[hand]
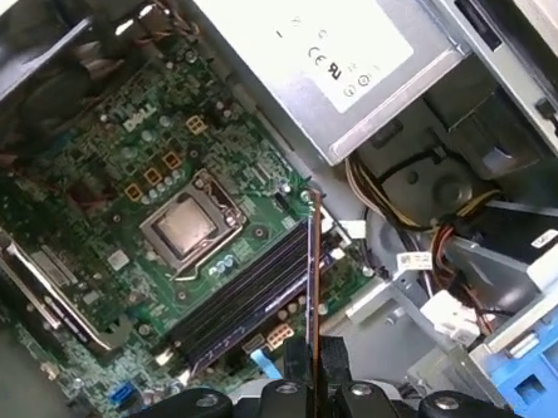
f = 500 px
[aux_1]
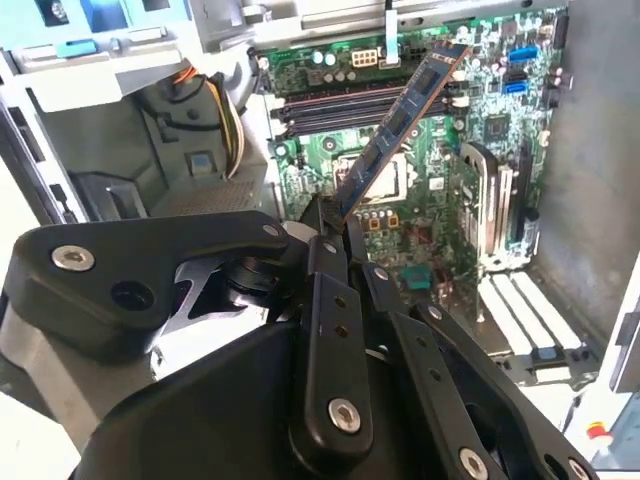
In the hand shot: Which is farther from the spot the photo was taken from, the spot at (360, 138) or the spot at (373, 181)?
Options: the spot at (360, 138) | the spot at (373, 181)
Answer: the spot at (373, 181)
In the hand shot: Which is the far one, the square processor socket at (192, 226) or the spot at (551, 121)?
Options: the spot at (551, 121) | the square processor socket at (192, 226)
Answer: the square processor socket at (192, 226)
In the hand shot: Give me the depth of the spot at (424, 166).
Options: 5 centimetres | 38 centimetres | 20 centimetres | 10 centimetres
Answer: 38 centimetres
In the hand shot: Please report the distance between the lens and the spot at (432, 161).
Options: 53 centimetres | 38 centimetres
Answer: 38 centimetres
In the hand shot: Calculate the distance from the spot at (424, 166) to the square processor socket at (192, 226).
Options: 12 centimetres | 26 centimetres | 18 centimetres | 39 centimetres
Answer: 18 centimetres
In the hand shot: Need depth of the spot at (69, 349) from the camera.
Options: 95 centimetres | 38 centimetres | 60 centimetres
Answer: 38 centimetres
